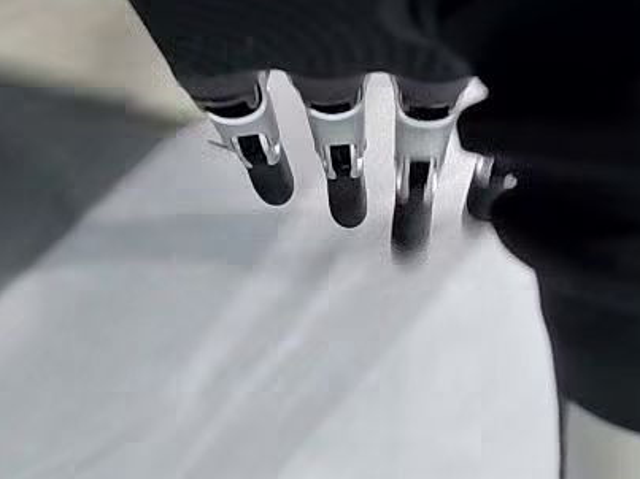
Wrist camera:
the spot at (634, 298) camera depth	56 mm
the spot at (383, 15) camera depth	72 mm
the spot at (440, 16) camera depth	65 mm
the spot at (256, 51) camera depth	90 mm
